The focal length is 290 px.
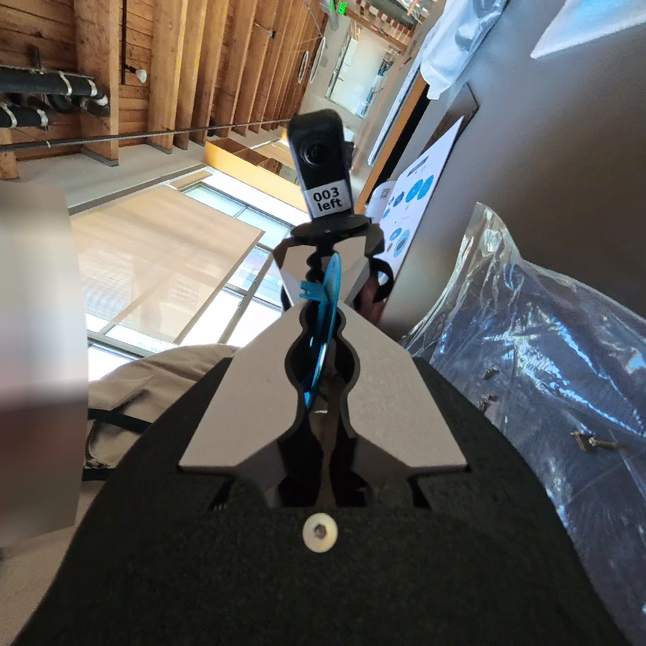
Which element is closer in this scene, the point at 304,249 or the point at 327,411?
the point at 304,249

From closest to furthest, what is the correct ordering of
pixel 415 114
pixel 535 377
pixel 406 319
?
pixel 535 377
pixel 406 319
pixel 415 114

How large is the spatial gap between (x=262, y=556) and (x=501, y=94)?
1.377 ft

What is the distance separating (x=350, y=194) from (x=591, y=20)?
19.6cm

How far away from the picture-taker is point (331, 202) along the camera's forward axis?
0.907ft

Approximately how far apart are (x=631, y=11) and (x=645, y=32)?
0.026 m

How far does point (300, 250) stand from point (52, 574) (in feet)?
1.120

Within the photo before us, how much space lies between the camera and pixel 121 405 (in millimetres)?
367

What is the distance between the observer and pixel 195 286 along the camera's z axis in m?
2.621

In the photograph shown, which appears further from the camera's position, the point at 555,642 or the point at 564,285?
the point at 564,285

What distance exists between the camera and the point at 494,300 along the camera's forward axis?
185 mm

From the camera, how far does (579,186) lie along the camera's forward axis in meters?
0.161

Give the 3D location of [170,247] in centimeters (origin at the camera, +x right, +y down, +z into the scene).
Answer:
(-146.9, -72.8, 284.1)

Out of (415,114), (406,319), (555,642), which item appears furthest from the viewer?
(415,114)

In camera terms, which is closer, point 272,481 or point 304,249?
point 272,481

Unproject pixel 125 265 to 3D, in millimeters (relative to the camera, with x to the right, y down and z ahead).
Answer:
(-1615, -468, 2413)

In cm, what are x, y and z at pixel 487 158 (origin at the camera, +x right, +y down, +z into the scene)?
(15.4, -15.3, 27.5)

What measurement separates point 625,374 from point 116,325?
8.223 feet

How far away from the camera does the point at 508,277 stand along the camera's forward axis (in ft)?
0.586

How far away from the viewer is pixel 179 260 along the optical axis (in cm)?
276.8

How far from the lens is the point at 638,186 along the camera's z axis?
131mm

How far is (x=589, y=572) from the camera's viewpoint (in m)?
0.093

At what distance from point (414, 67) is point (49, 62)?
3.390m
